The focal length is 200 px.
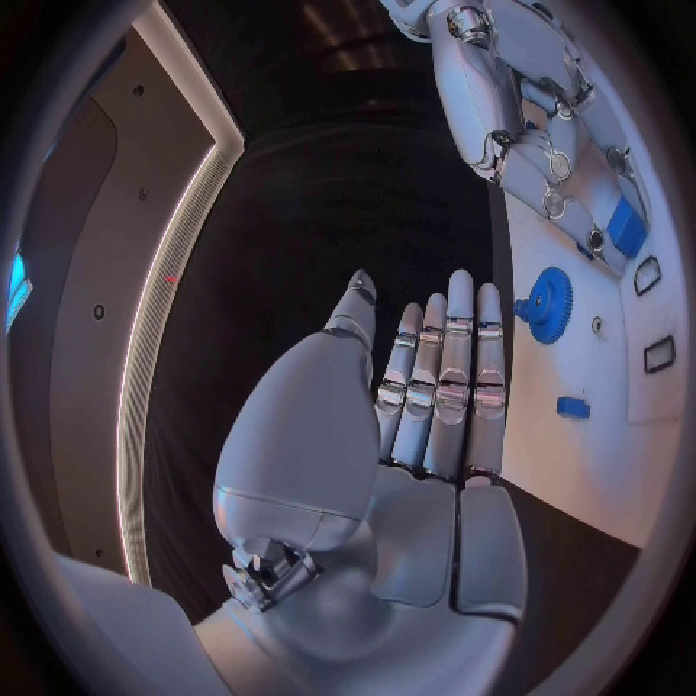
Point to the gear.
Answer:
(550, 306)

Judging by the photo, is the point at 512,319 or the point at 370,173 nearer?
the point at 512,319

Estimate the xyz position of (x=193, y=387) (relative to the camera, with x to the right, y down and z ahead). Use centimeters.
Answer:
(-75.1, 15.0, 74.6)

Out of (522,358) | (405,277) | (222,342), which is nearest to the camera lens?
(522,358)

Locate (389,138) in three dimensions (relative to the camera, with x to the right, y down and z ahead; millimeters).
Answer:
(168, -764, 692)

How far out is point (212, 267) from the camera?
853 millimetres

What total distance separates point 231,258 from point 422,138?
3.258ft

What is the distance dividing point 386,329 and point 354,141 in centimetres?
77.6

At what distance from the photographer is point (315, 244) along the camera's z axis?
67.8cm

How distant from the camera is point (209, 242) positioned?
0.915 meters

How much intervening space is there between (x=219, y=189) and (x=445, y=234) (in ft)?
4.721

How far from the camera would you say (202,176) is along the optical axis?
2.911 ft

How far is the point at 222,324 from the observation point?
748mm

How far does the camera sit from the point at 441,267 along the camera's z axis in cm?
53.9

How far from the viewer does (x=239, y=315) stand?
0.724 meters

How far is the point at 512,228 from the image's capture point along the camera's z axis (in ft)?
0.751

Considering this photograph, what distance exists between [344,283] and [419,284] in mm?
236

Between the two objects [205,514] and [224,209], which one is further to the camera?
[224,209]
